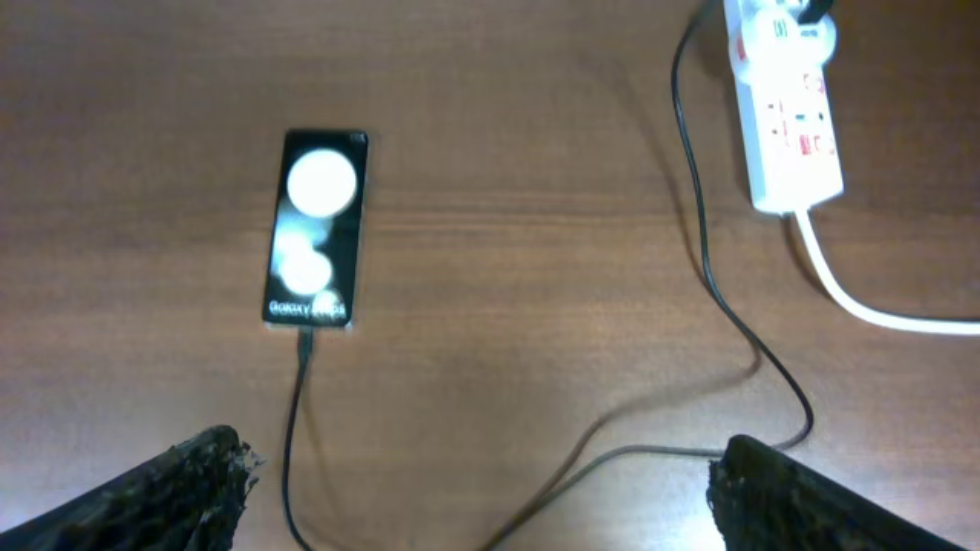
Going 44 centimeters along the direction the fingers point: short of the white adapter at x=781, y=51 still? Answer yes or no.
No.
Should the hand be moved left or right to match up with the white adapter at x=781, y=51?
right
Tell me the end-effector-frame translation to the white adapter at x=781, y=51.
Right by 22.7 centimeters, up by 7.0 centimeters, forward by 34.9 centimeters.
